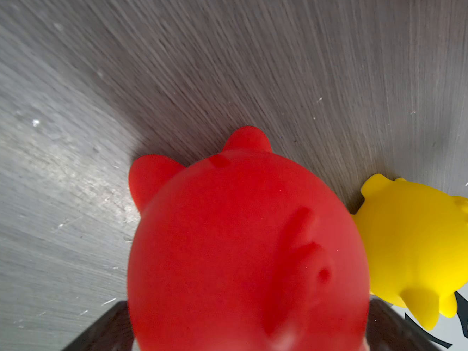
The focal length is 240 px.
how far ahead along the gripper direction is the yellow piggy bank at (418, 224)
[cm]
9.6 cm

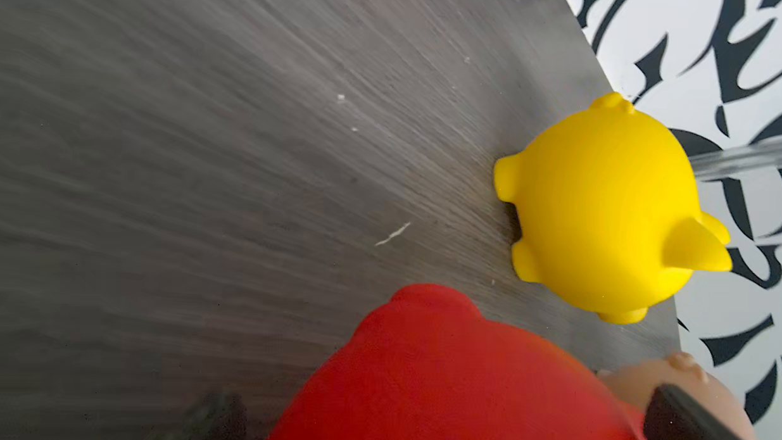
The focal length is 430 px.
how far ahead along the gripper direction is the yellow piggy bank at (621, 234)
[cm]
11.5 cm

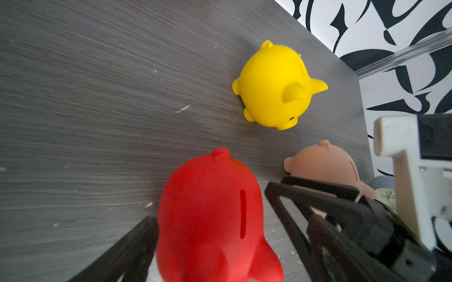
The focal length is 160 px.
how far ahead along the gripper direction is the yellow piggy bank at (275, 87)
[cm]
14.8 cm

